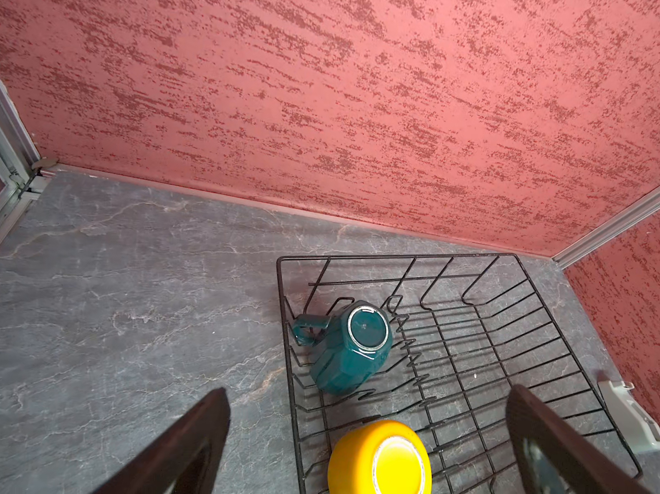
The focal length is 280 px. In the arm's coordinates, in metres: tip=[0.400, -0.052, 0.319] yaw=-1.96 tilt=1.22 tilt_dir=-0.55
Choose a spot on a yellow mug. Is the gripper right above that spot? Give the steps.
Yellow mug: at (380, 456)
Going straight down, the gripper lands at: (257, 470)
Offset right in the picture: about 0.091 m
Offset up in the picture: about 0.004 m
Picture right, in the arm's axes = (cos(yaw), sin(yaw)) = (cos(-1.96), sin(-1.96)) = (-0.379, -0.925)
Picture up, in the arm's axes = (-sin(yaw), cos(yaw)) = (0.925, -0.379)
Move = offset right * picture right + offset up * picture up = 0.091 * (-0.379, -0.925) + 0.004 * (0.925, -0.379) = (-0.031, -0.086) m
Target = tip + move = (0.400, -0.052) + (-0.031, -0.086) = (0.369, -0.138) m
Distance to move = sqrt((-0.031)^2 + (-0.086)^2) = 0.091 m
Lined up (within 0.02 m)? 0.091 >= 0.02, so no
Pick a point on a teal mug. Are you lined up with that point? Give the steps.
Teal mug: at (349, 336)
Going straight down, the gripper lands at: (257, 470)
Offset right in the picture: about 0.052 m
Offset up in the picture: about 0.096 m
Picture right, in the arm's axes = (cos(yaw), sin(yaw)) = (cos(-1.96), sin(-1.96)) = (-0.379, -0.925)
Picture up, in the arm's axes = (-sin(yaw), cos(yaw)) = (0.925, -0.379)
Move = offset right * picture right + offset up * picture up = 0.052 * (-0.379, -0.925) + 0.096 * (0.925, -0.379) = (0.069, -0.084) m
Target = tip + move = (0.400, -0.052) + (0.069, -0.084) = (0.469, -0.136) m
Distance to move = sqrt(0.069^2 + (-0.084)^2) = 0.109 m
Lined up (within 0.02 m)? 0.109 >= 0.02, so no
